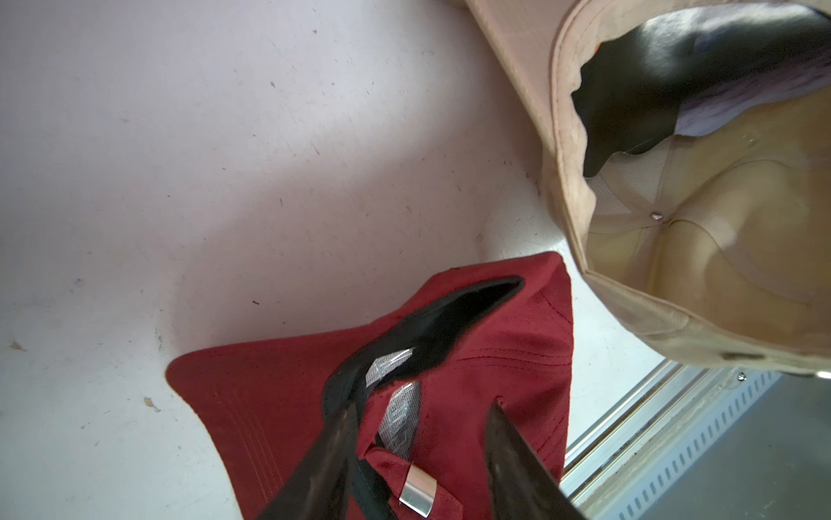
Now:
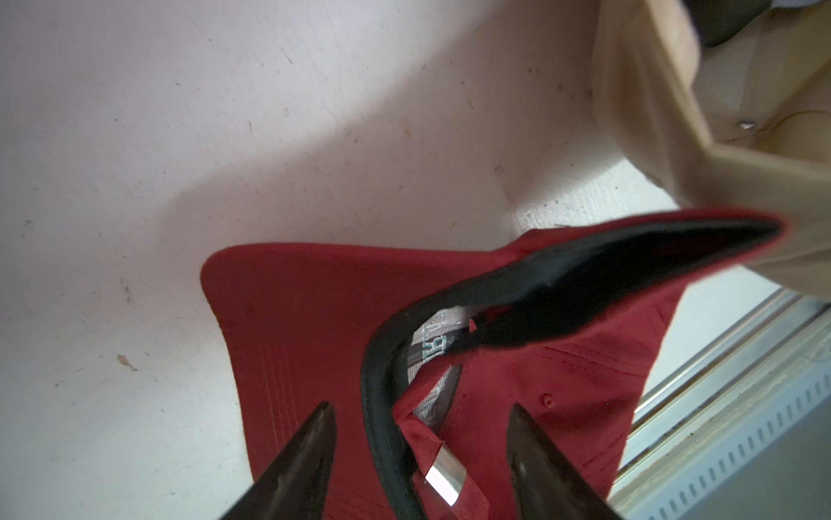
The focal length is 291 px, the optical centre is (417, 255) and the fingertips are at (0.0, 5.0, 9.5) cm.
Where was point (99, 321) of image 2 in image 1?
[131, 367]
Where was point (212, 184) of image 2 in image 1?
[244, 248]
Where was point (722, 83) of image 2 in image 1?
[642, 181]
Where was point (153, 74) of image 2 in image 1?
[204, 161]
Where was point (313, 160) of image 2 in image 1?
[331, 229]
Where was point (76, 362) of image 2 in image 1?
[105, 405]
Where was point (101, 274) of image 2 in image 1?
[138, 325]
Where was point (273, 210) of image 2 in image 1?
[295, 270]
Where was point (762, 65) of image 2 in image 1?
[670, 172]
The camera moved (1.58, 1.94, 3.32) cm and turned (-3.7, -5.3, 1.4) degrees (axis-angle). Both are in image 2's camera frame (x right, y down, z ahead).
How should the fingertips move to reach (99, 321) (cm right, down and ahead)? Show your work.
In image 1: (131, 367)
Lens distortion: small
With the camera's turn undone = (131, 367) rotated by (3.7, 5.3, -1.4) degrees = (187, 344)
Disparity in x = 187 - 99 = 88 px
Pixels from centre = 187 - 417 = -230 px
Depth = (focal length * move right - pixels from centre * move ahead) / disparity = (291 * 1.58 - (-230) * 3.32) / 88 = (459.78 - (-763.6)) / 88 = 1223.38 / 88 = 13.9 cm
Right of the camera ≈ -15.2 cm
Down from the camera ≈ 3.0 cm
From the fingertips = (right, down, depth) - fingertips = (-15.2, 3.0, 13.9) - (0.0, 5.0, 9.5) = (-15.2, -2.0, 4.4) cm
Between the fingers? no
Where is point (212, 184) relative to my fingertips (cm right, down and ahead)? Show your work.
In image 1: (244, 248)
Lens distortion: small
With the camera's turn undone = (244, 248) rotated by (3.7, 5.3, -1.4) degrees = (278, 234)
Disparity in x = 278 - 212 = 66 px
Pixels from centre = 278 - 417 = -139 px
Depth = (focal length * move right - pixels from centre * move ahead) / disparity = (291 * 1.58 - (-139) * 3.32) / 66 = (459.78 - (-461.48)) / 66 = 921.26 / 66 = 14.0 cm
Right of the camera ≈ -9.9 cm
Down from the camera ≈ -3.2 cm
From the fingertips = (right, down, depth) - fingertips = (-9.9, -3.2, 14.0) - (0.0, 5.0, 9.5) = (-9.9, -8.2, 4.5) cm
Between the fingers? no
